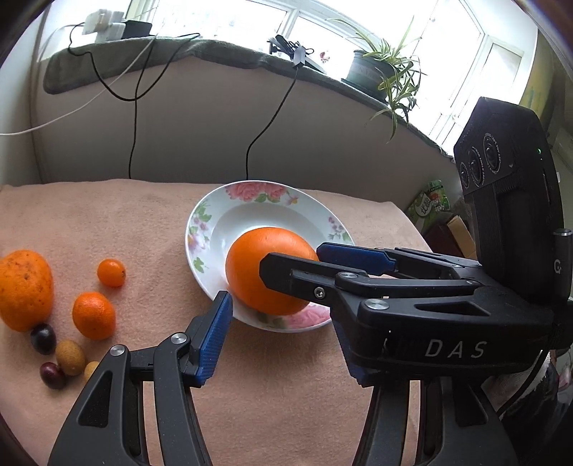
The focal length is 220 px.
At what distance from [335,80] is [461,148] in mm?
364

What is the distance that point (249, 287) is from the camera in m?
0.133

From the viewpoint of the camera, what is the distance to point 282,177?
492 millimetres

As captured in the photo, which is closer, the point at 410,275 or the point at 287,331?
the point at 410,275

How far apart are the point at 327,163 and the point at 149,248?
44.1 cm

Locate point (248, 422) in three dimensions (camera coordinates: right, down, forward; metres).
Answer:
(-0.025, 0.132, 0.116)

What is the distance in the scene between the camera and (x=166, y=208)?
0.229 metres

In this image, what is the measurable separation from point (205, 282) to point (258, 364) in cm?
7.7

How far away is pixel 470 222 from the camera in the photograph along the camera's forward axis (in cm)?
88.4

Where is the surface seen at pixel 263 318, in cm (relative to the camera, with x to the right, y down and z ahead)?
(-1.4, 5.7, 15.1)

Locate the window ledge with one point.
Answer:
(215,54)

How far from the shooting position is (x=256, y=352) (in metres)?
0.161

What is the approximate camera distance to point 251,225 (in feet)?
0.819

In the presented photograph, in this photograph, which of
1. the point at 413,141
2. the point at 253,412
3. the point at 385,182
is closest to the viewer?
the point at 253,412

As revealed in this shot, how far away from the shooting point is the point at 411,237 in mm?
392

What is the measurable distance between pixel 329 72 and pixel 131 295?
124.3 cm

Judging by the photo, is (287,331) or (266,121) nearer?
(287,331)

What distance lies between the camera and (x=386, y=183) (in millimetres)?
637
